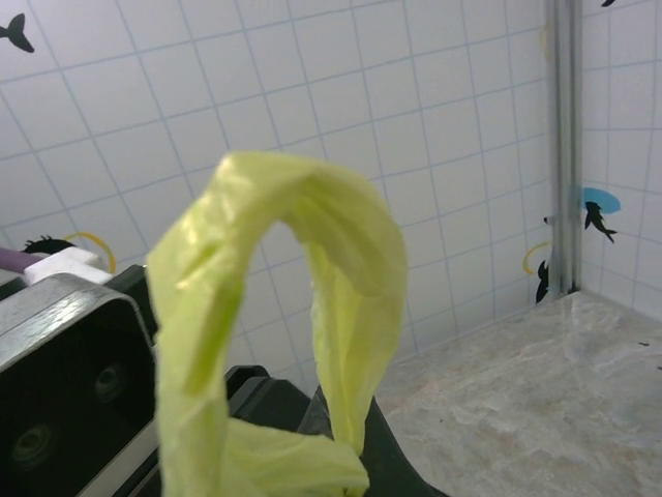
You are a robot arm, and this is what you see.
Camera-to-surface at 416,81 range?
586 mm
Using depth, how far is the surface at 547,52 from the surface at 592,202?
259 mm
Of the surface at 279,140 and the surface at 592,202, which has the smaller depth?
the surface at 279,140
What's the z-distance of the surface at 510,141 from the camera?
663 mm
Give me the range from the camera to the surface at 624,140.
595 mm
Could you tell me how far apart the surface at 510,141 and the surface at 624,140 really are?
158 mm
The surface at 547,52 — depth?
626 mm
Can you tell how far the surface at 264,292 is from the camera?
614 mm
